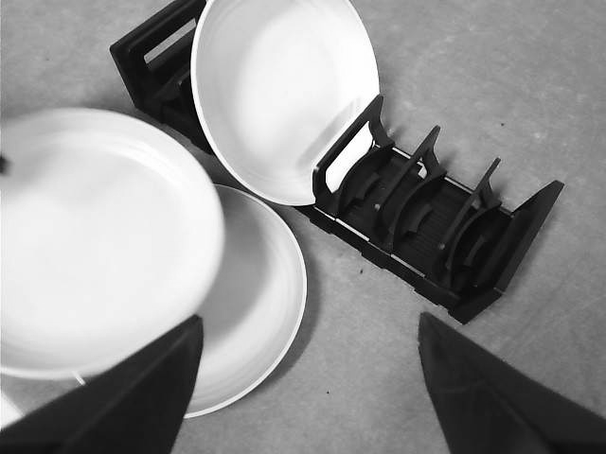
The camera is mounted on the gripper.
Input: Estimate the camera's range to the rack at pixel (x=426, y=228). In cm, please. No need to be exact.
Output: 40
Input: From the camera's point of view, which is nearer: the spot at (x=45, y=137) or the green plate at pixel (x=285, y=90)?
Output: spot at (x=45, y=137)
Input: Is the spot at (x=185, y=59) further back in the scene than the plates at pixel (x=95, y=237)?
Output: yes
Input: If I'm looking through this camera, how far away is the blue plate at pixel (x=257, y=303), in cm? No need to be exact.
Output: 36
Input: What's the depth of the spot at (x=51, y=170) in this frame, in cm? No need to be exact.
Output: 33
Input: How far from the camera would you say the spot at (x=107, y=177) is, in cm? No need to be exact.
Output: 34
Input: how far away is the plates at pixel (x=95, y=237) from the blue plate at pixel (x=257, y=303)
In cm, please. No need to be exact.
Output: 14
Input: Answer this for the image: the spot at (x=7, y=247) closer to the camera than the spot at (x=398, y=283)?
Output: yes
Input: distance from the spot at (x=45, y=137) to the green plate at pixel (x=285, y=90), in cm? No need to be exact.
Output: 20
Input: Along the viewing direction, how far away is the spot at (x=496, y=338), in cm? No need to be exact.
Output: 36
